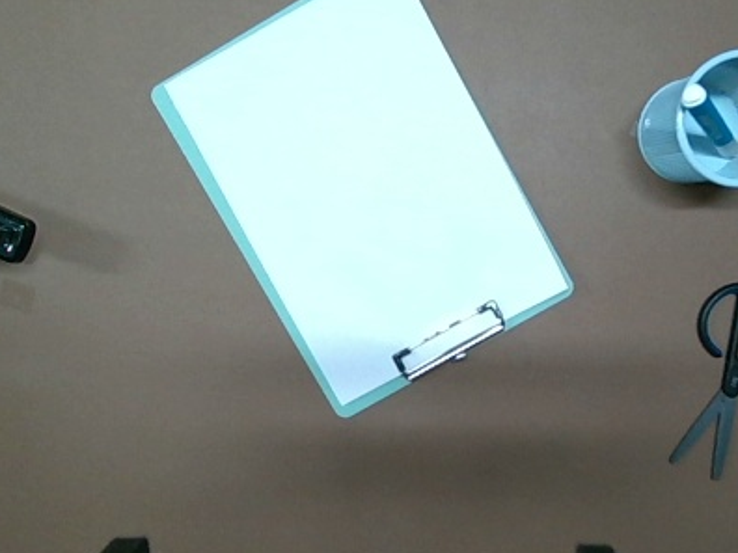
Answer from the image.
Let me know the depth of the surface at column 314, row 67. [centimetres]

I'd say 58.0 centimetres.

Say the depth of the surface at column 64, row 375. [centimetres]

I'd say 62.0 centimetres.

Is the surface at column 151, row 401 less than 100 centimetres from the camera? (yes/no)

Yes

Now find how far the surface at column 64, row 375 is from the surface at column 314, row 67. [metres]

Best guess: 0.329 metres.

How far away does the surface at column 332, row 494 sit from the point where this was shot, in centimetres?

I'd say 60.7 centimetres.

